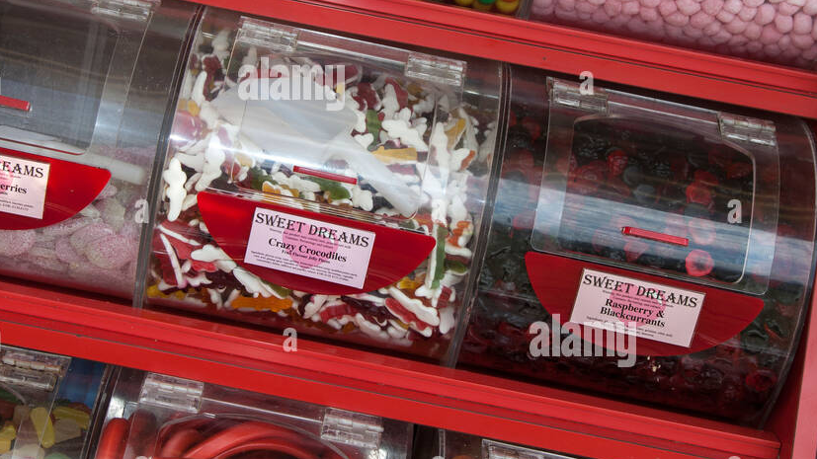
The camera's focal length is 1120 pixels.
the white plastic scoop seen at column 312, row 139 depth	69.0 centimeters
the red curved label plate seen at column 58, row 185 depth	67.3 centimeters
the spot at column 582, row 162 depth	69.0 centimeters
